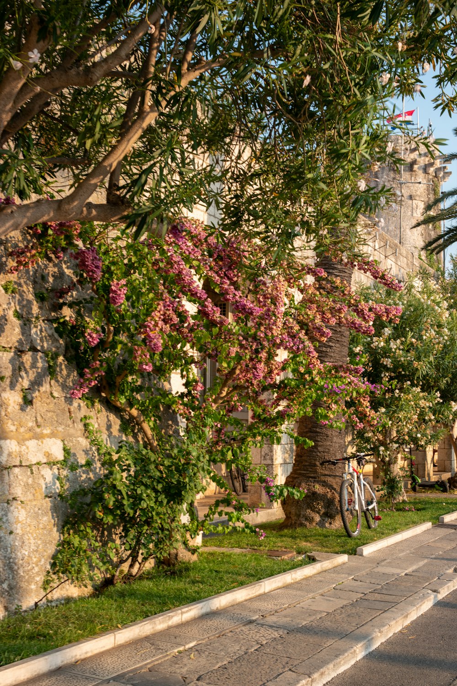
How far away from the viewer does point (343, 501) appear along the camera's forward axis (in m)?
10.8

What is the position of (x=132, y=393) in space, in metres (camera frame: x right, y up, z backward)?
(-1.04, -0.55, -7.73)

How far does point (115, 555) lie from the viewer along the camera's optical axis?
7301 millimetres

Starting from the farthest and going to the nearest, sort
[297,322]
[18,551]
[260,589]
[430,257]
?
1. [430,257]
2. [297,322]
3. [260,589]
4. [18,551]

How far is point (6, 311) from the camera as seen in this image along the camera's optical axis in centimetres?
672

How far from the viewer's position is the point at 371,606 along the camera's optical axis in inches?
277

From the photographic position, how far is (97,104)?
718 centimetres

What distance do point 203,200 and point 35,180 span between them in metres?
1.80

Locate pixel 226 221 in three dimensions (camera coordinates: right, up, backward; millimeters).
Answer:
(-19, 1473, -8648)

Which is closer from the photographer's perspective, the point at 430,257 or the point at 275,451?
the point at 275,451

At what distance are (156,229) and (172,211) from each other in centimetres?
124

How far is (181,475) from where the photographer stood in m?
7.28

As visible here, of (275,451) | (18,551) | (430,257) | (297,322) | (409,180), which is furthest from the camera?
(409,180)

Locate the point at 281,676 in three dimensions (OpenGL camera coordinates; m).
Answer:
(0.37, -2.32, -4.96)

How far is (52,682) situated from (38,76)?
514 cm

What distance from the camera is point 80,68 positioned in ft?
19.9

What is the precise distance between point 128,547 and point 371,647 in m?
2.47

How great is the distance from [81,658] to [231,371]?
13.2 feet

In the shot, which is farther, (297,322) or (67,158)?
(297,322)

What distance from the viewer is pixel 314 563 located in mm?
8492

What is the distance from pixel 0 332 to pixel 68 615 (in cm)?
259

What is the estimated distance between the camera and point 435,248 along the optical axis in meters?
20.0

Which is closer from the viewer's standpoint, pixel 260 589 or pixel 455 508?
pixel 260 589
